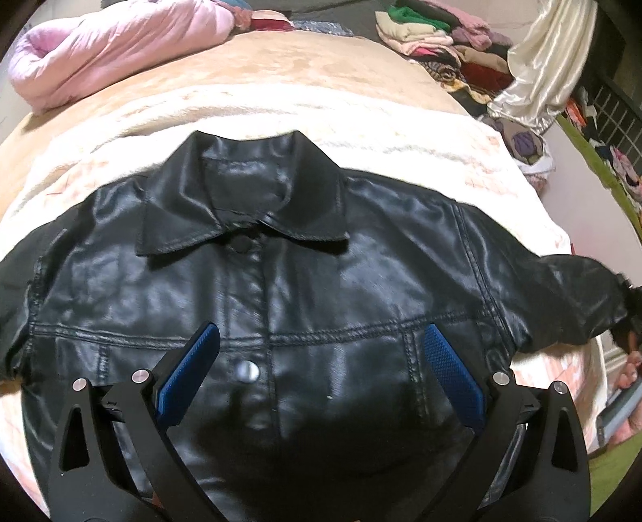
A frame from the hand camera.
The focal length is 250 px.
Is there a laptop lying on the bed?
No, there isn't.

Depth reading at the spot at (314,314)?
17.2cm

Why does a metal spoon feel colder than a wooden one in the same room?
Metal conducts heat away from your hand faster than wood does.

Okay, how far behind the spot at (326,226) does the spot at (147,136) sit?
7.7cm

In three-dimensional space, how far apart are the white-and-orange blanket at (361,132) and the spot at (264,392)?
34.3cm

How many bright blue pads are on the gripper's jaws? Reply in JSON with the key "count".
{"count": 2}

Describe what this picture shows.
A shiny black jacket is spread out on a pale blanket on a bed, with a gripper in front of it and bedding and stacked clothes behind.

